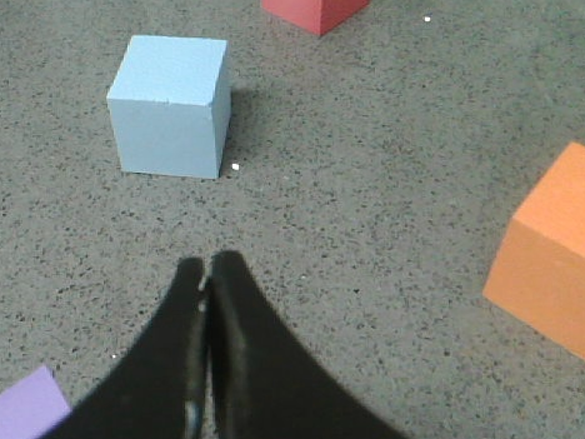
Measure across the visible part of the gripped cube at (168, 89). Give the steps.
True size ≈ 8.2 cm
Edges: (164, 174), (172, 38)
Apparent size = sqrt((172 - 164)^2 + (174 - 38)^2) = 136 px
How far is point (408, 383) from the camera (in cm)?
27.5
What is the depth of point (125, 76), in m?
0.348
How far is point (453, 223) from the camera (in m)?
0.333
